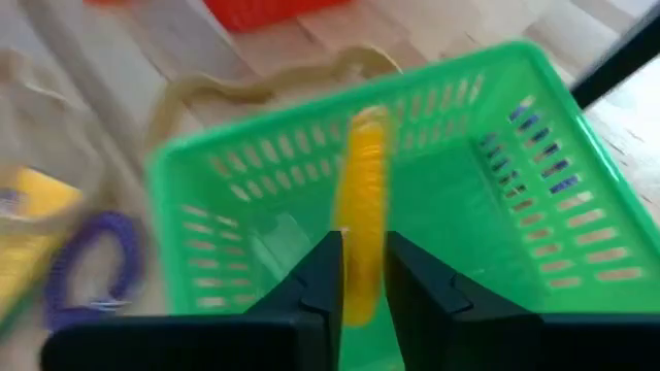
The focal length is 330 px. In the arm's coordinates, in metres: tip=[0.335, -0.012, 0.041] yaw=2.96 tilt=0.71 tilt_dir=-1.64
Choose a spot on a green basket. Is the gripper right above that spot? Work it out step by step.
Green basket: pixel (485, 223)
Going straight down, the gripper lands at: (369, 241)
Offset right in the picture ≈ 0.056 m
Offset up in the picture ≈ 0.017 m
Picture right, in the arm's axes = (cos(yaw), sin(yaw)) = (cos(2.96), sin(2.96)) = (-0.984, 0.181)
Picture up, in the arm's axes = (-sin(yaw), cos(yaw)) = (-0.181, -0.984)
Move = offset right * picture right + offset up * picture up = 0.056 * (-0.984, 0.181) + 0.017 * (-0.181, -0.984) = (-0.058, -0.007) m
Target = tip + move = (0.335, -0.012) + (-0.058, -0.007) = (0.277, -0.019) m
Distance to move = sqrt((-0.058)^2 + (-0.007)^2) = 0.058 m
Lined up (within 0.02 m)? 0.058 >= 0.02, so no
